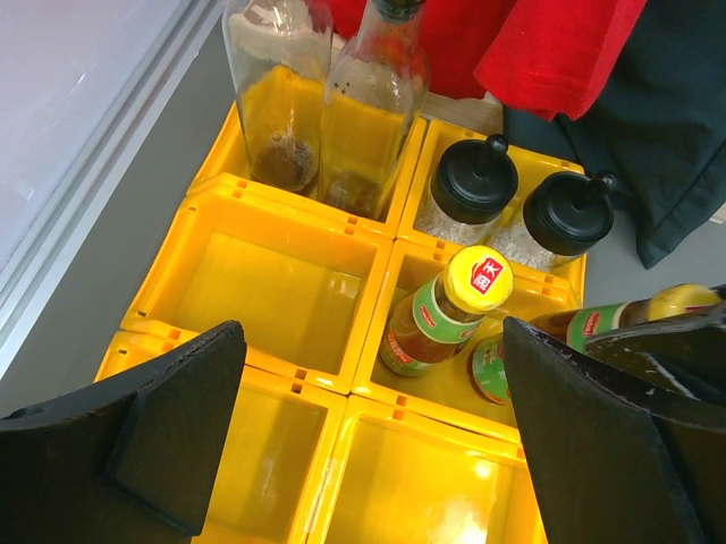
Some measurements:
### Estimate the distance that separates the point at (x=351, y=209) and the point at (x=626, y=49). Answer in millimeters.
236 millimeters

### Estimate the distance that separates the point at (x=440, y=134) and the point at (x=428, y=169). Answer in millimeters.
39 millimeters

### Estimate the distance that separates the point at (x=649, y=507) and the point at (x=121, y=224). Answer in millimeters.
433 millimeters

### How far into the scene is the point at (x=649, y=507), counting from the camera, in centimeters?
6.9 centimeters

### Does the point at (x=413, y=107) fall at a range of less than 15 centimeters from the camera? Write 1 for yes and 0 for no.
0

